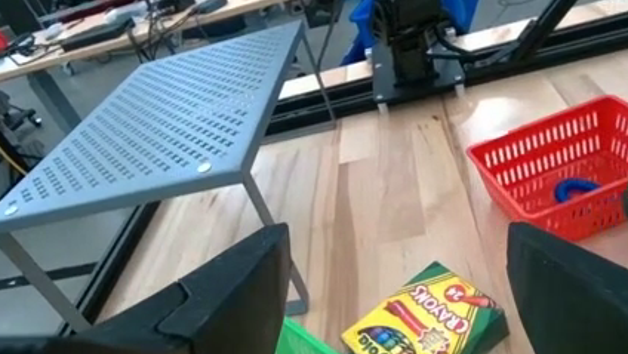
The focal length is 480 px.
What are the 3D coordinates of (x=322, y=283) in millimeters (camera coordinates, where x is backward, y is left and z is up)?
(-441, -8, -97)

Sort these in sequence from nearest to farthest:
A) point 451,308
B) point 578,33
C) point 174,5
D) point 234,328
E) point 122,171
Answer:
1. point 234,328
2. point 451,308
3. point 122,171
4. point 578,33
5. point 174,5

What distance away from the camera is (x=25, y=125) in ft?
10.82

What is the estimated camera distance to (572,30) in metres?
0.63

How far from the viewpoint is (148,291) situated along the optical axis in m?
0.52

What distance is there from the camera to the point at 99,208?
37.5 cm

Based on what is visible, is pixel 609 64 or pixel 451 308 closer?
pixel 451 308

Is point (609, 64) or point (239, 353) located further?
point (609, 64)

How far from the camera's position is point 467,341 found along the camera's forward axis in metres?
0.32

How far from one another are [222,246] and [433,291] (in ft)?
0.86

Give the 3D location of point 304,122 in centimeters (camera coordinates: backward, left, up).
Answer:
(-69.8, 1.2, 7.9)

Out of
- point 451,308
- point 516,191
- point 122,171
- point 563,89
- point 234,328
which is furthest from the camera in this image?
point 563,89

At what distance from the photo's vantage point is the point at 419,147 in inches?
22.09

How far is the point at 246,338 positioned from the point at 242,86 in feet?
1.35

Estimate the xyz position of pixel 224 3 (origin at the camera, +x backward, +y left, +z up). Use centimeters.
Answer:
(-182.2, 33.3, 65.2)

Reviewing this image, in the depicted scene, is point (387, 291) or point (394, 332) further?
point (387, 291)

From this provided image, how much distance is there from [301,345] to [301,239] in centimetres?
17.5

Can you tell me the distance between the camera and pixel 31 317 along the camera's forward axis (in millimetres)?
1977

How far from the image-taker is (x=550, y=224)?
35.1cm

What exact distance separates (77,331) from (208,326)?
47.3 cm

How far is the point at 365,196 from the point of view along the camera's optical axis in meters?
0.52

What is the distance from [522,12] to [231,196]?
2723 mm

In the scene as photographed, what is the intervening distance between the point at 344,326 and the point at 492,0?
10.400 ft
